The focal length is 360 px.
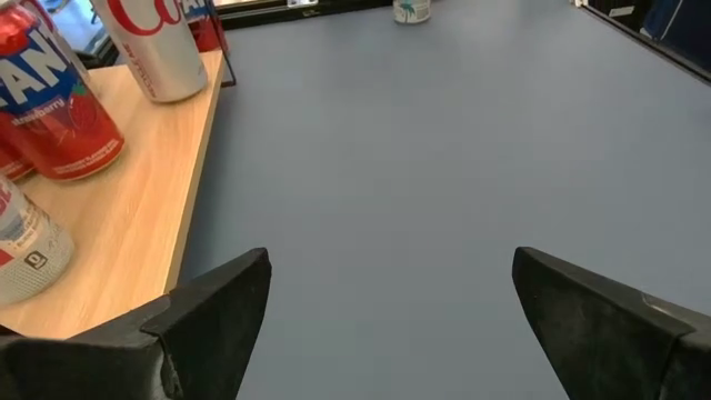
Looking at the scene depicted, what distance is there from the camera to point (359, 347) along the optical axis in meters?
0.235

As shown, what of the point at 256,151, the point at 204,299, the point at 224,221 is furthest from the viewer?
the point at 256,151

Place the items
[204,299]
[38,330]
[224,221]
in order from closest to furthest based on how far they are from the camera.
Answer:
1. [204,299]
2. [38,330]
3. [224,221]

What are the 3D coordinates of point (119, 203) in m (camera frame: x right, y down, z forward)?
(-0.191, -0.001, 0.284)

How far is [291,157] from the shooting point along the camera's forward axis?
390mm

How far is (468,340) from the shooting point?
23.2 centimetres

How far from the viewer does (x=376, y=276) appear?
0.901ft

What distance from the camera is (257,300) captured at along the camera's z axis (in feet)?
0.314

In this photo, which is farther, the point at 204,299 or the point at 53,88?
the point at 53,88

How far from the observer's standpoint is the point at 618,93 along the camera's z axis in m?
0.434

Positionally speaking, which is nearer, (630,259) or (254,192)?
(630,259)

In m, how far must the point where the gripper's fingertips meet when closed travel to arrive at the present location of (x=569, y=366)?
0.051

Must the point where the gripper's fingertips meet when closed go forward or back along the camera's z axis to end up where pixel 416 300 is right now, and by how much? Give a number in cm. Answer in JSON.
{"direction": "forward", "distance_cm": 14.7}

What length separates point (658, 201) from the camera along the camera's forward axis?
0.998ft

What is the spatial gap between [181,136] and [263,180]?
0.283 ft

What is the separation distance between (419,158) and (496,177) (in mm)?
78

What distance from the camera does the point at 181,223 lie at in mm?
267

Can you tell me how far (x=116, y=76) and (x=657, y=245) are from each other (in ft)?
1.943

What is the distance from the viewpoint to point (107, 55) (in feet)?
1.922

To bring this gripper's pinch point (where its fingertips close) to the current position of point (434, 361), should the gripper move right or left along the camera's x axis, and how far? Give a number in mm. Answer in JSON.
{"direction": "right", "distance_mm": 37}

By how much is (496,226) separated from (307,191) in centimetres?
17.4

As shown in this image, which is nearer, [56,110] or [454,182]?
[56,110]

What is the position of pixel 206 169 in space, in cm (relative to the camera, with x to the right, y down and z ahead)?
(-16.5, -3.9, 38.7)

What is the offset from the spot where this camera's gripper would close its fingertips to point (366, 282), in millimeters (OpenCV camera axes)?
(-5, 39, 162)

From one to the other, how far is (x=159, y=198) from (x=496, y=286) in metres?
0.267

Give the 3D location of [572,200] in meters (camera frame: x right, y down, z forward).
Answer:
(0.187, -0.004, 0.313)

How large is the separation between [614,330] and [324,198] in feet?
0.937
